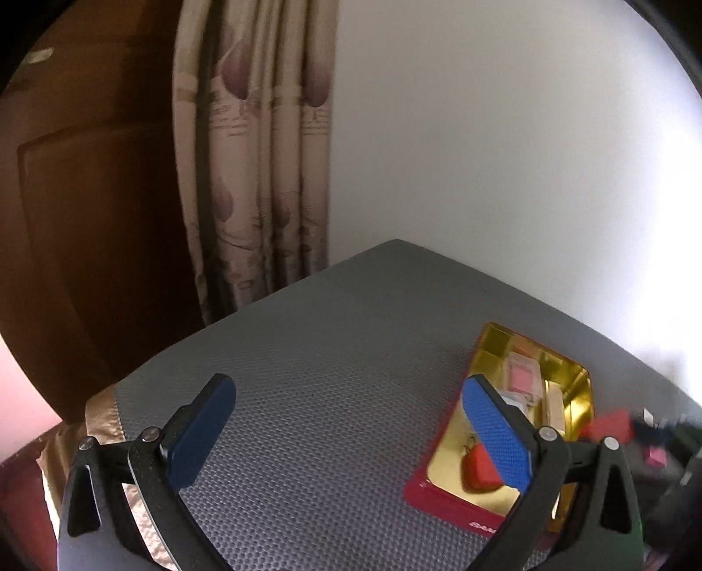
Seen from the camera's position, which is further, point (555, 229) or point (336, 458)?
point (555, 229)

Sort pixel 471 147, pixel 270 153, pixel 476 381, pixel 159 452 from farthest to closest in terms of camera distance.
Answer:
pixel 270 153
pixel 471 147
pixel 476 381
pixel 159 452

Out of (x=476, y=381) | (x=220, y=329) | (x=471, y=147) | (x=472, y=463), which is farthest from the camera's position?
(x=471, y=147)

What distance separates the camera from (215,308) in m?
0.65

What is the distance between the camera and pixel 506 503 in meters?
0.17

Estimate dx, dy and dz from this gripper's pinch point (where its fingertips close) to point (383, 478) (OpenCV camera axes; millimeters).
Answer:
(31, 136, 81)

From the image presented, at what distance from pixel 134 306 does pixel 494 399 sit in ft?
1.93

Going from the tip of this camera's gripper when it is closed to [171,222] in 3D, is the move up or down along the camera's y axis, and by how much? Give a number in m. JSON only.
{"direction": "up", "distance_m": 0.176}

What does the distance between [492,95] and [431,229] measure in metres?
0.36

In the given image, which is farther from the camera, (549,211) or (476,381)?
(549,211)

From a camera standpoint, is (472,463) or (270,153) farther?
(270,153)

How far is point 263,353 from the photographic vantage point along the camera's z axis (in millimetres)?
331

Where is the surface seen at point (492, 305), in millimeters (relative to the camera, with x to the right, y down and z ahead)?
(269, 16, 464)

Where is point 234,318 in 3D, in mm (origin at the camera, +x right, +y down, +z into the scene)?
(-175, 33, 379)

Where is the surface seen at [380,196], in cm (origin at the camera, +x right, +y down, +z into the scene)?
(7.9, -26.1, 67.7)

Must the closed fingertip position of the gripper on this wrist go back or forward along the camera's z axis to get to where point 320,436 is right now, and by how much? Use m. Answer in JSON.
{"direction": "forward", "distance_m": 0.115}

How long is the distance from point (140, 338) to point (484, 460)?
0.62 m

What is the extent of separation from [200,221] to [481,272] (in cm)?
65.0

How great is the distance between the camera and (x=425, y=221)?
621mm

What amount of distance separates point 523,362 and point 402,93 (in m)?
0.62

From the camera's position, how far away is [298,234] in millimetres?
795

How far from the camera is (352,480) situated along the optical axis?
0.683 ft

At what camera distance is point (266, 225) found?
72.1cm

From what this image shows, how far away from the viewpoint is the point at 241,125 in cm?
44.0

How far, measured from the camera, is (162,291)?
44.6 cm

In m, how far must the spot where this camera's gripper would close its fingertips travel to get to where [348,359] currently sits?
0.21

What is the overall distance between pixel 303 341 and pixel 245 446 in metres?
0.17
